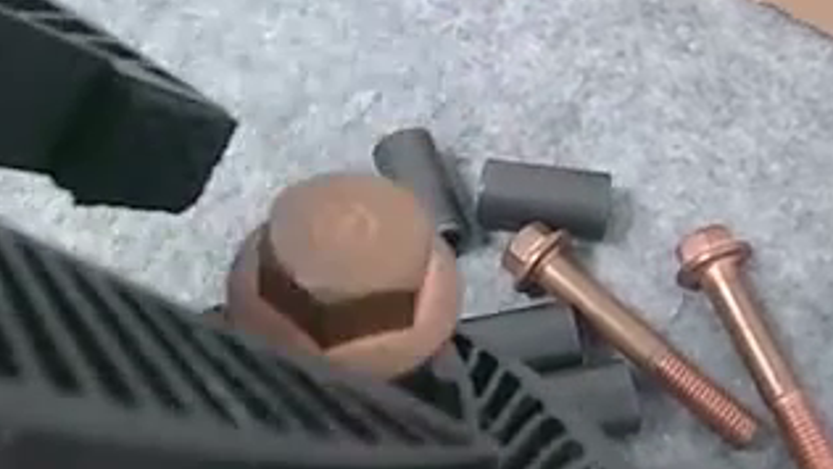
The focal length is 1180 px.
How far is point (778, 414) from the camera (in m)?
0.284
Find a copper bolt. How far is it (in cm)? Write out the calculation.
Position in the image: (539, 262)
Opposite edges: (515, 235), (730, 441)
Size in the image = √((730 − 515)² + (441 − 235)²) = 298 px
Physical size ≈ 7.1 cm
Distance = focal length × physical size ÷ size in the image = 1180 × 7.1 ÷ 298 = 28.1 cm
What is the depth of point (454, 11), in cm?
36.6
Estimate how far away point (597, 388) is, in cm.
28.1
